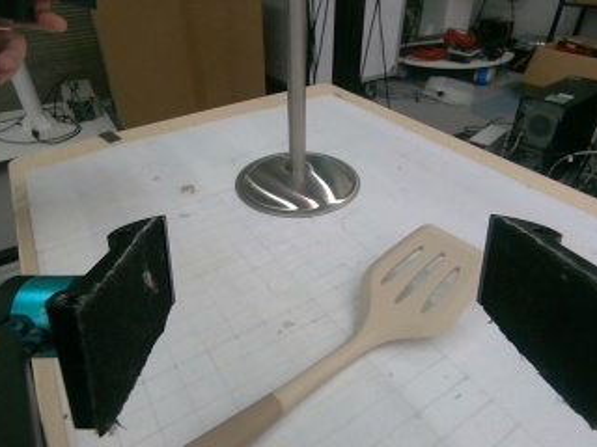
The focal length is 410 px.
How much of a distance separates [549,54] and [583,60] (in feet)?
0.548

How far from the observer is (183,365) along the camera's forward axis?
28.7cm

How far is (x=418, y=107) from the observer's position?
2.483m

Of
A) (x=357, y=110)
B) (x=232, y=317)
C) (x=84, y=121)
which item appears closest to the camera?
(x=232, y=317)

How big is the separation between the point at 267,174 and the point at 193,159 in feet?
0.385

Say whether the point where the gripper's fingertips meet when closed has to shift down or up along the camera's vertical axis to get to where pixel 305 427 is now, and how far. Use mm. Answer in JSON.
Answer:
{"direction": "down", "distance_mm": 121}

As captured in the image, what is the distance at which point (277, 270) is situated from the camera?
0.367m

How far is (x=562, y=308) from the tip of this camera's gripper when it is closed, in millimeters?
59

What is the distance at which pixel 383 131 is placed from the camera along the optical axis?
1.993ft

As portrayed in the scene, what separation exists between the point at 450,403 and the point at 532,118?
160.6cm

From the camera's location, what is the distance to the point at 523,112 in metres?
1.581

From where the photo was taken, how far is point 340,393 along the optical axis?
0.887 feet

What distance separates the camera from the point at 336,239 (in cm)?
40.2

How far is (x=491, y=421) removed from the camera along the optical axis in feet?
0.840

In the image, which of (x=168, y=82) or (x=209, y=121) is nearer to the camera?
(x=209, y=121)

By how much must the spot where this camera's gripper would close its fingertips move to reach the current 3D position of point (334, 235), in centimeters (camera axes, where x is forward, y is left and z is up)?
(29.5, -3.1, -0.6)

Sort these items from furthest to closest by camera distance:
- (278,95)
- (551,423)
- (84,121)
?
(84,121) → (278,95) → (551,423)

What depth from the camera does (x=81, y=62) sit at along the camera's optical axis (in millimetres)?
2292

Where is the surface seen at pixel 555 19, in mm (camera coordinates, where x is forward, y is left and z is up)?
(2829, -1759, 1403)

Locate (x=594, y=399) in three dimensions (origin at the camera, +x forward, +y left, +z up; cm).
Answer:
(6.6, -4.7, -2.8)

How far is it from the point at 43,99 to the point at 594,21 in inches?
140.36

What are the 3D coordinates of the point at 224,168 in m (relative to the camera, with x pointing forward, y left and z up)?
(0.523, 0.096, 0.071)

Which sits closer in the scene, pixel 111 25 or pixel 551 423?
pixel 551 423

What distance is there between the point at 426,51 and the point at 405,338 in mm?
2948

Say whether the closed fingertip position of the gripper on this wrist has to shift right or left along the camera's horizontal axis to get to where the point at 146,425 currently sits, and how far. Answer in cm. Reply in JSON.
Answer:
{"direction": "left", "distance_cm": 10.1}

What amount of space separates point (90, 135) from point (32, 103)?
1.103ft

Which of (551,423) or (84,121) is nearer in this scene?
(551,423)
